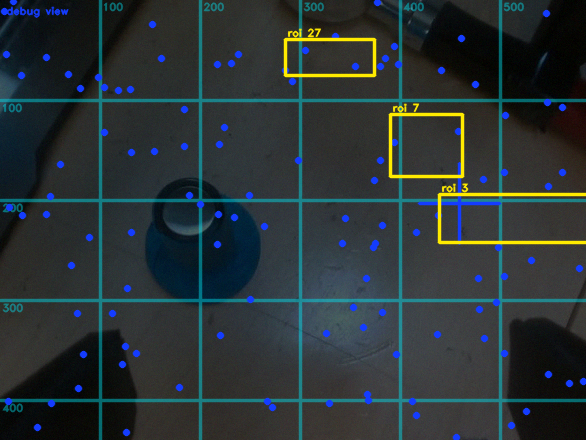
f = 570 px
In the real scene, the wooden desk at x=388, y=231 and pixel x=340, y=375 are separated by 7.1 cm, point to point.
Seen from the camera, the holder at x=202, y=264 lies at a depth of 22.6 cm.
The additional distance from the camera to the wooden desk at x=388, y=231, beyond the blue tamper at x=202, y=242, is 7.5 cm.
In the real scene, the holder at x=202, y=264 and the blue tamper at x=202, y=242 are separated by 3.2 cm, point to point.
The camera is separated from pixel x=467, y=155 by 28.3 cm.
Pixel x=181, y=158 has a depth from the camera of 27.4 cm.
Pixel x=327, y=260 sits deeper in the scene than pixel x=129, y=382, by 14.6 cm.
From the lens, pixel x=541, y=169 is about 28.4 cm away.
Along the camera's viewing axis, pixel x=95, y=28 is 24.9 cm out.
